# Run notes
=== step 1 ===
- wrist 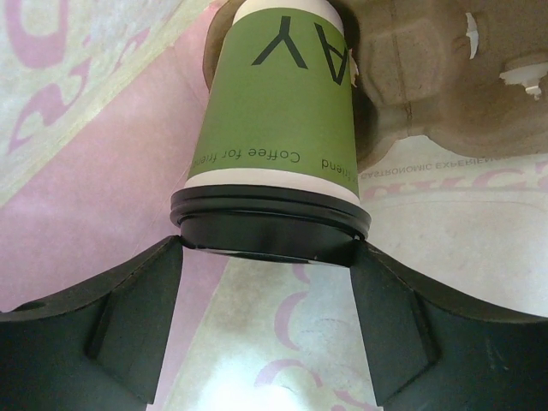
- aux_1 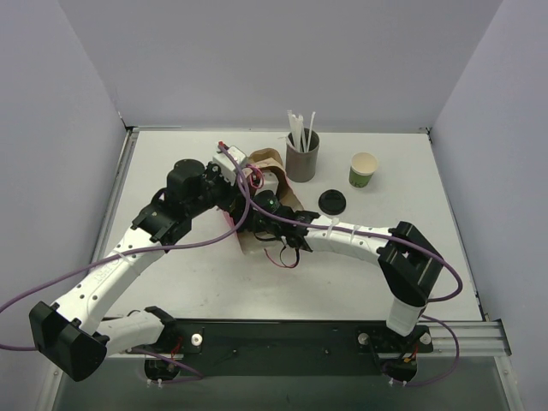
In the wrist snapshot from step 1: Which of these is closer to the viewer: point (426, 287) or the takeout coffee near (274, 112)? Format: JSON {"estimate": "point (426, 287)"}
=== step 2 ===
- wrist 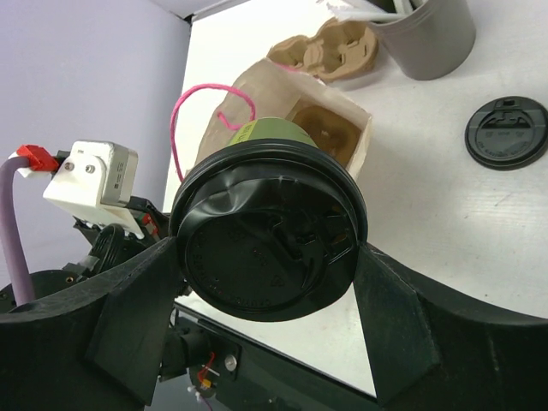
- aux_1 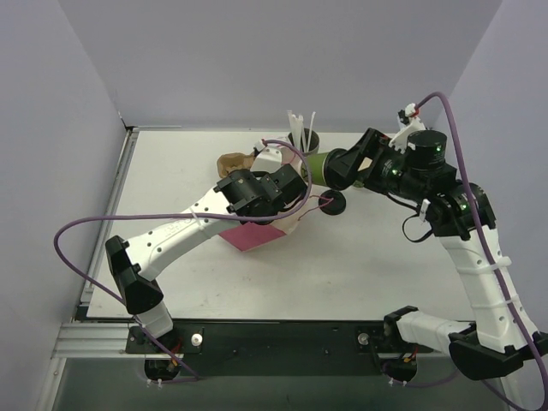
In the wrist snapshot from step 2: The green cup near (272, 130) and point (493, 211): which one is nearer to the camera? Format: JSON {"estimate": "green cup near (272, 130)"}
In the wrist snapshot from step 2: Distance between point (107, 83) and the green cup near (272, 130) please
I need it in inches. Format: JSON {"estimate_in": 30.3}
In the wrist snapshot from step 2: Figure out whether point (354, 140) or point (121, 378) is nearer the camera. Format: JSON {"estimate": "point (121, 378)"}
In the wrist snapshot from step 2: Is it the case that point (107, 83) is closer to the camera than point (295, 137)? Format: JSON {"estimate": false}
